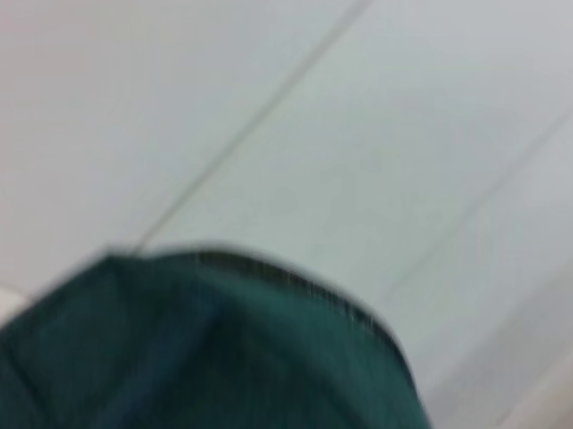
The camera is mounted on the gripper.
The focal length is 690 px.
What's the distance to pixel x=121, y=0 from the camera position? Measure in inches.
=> ~17.9 inches
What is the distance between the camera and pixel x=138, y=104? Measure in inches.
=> ~20.0 inches
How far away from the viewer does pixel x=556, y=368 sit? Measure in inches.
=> ~56.0 inches
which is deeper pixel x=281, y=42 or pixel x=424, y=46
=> pixel x=424, y=46
